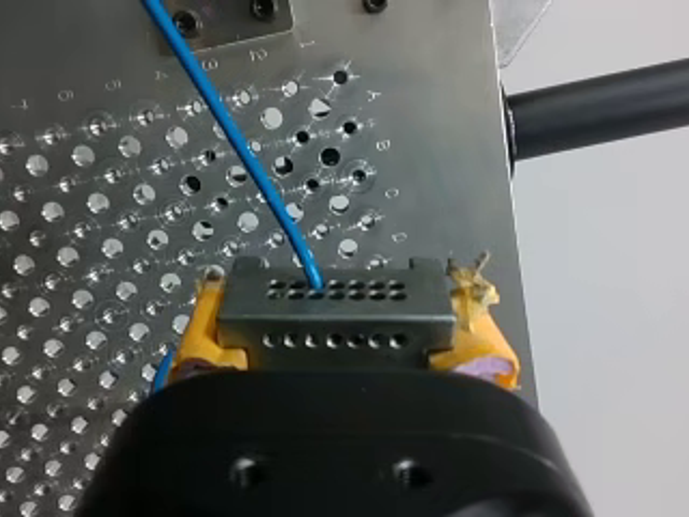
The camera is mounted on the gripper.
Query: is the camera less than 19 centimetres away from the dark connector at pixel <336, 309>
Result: yes
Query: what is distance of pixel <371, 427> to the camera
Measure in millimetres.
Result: around 79 millimetres
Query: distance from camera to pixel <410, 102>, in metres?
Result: around 0.265 metres
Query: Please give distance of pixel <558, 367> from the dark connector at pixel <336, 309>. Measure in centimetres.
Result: around 24.3 centimetres
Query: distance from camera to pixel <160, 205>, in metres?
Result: around 0.275 metres
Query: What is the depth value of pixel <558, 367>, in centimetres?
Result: around 33.0 centimetres
